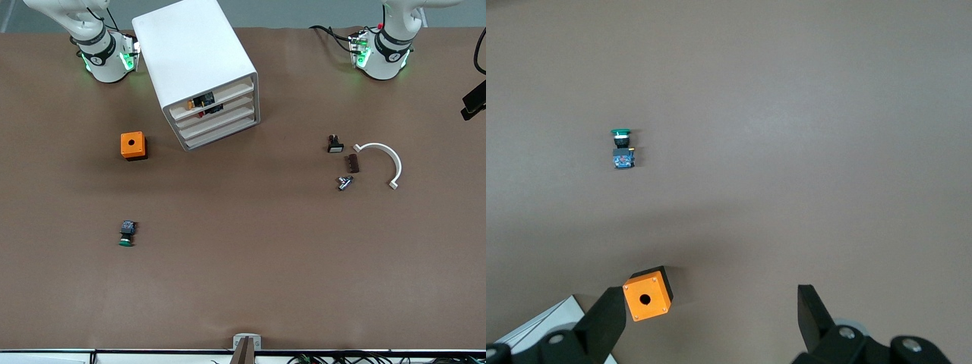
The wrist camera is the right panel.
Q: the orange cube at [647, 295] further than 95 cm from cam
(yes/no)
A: no
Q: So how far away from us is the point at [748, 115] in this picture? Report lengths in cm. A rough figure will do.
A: I'd say 61 cm.
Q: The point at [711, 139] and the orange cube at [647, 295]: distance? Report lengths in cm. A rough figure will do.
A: Around 34 cm, point to point.
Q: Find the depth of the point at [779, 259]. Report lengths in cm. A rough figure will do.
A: Maybe 64 cm.
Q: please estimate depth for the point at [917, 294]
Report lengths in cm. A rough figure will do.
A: 65 cm or so.
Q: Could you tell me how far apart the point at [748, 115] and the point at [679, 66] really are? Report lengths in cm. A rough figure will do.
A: Roughly 17 cm.
